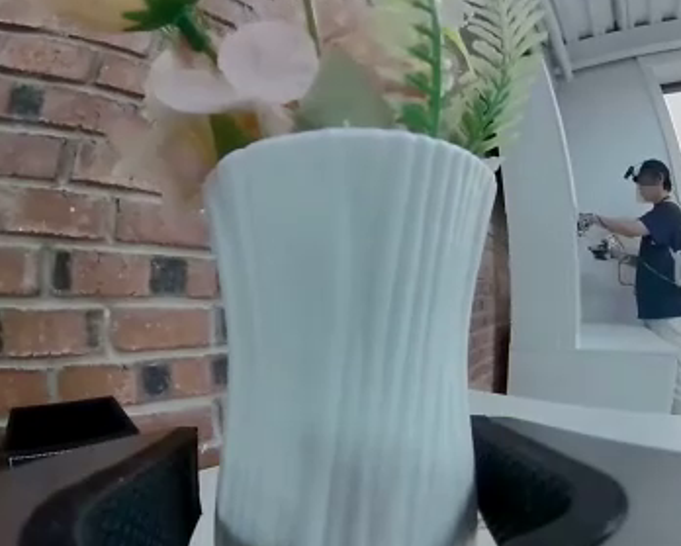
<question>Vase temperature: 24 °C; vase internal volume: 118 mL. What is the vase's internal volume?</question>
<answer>118 mL</answer>
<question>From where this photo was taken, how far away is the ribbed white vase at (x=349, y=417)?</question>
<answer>About 46 mm from the camera.</answer>
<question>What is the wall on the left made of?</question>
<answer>Brick</answer>
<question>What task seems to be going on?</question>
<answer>A gripper is grasping or handling a vase of flowers.</answer>
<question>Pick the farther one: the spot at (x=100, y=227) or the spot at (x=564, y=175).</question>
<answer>Probably the spot at (x=564, y=175).</answer>
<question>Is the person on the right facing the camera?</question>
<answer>No</answer>
